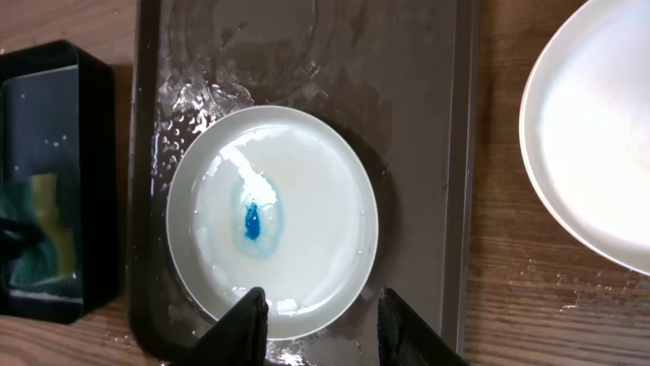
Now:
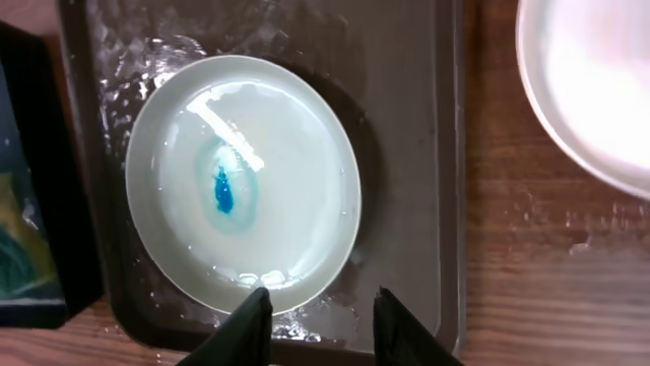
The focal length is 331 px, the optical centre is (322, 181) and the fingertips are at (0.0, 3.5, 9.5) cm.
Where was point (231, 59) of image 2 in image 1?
[277, 109]
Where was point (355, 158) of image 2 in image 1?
[376, 202]
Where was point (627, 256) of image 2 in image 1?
[610, 319]
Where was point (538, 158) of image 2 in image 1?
[535, 222]
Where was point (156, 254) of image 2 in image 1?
[182, 270]
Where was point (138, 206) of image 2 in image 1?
[173, 224]
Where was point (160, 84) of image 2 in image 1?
[214, 122]
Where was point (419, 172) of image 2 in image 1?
[430, 222]
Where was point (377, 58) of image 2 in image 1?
[402, 122]
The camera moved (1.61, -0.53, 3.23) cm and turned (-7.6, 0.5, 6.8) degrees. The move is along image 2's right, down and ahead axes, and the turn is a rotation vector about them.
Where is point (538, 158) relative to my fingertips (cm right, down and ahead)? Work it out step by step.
Match in image 1: (535, 222)
Lens distortion: small
Corrected for the turn = (535, 222) rotated by (7.6, -0.5, -6.8) degrees = (531, 153)
Parallax in x = 531 − 538 = -7 px, too small to triangulate
Depth by eye ≈ 19.3 cm
Right of the camera ≈ 12.8 cm
Down from the camera ≈ -1.4 cm
From the fingertips = (right, down, depth) − fingertips = (12.8, -1.4, 19.3) − (0.0, 3.5, 9.5) = (12.8, -4.9, 9.8) cm
Would the fingertips close on that exact spot? no
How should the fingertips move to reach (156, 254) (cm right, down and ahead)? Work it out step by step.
Match in image 1: (182, 270)
Lens distortion: small
Corrected for the turn = (182, 270) rotated by (7.6, -0.5, -6.8) degrees = (191, 240)
Parallax in x = 191 − 156 = 35 px
Pixels from centre = 191 − 322 = -131 px
Depth = (focal length × move right − pixels from centre × move ahead) ÷ parallax = (331 × 1.61 − (-131) × 3.23) ÷ 35 = (532.91 − (-423.13)) ÷ 35 = 956.04 ÷ 35 = 27.3 cm
Right of the camera = (x − centre x) × depth ÷ focal length = (156 − 322) × 27.3 ÷ 331 = -13.7 cm
Down from the camera = (y − centre y) × depth ÷ focal length = (254 − 181) × 27.3 ÷ 331 = 6.0 cm
From the fingertips = (right, down, depth) − fingertips = (-13.7, 6.0, 27.3) − (0.0, 3.5, 9.5) = (-13.7, 2.5, 17.8) cm
Would the fingertips close on that exact spot? no
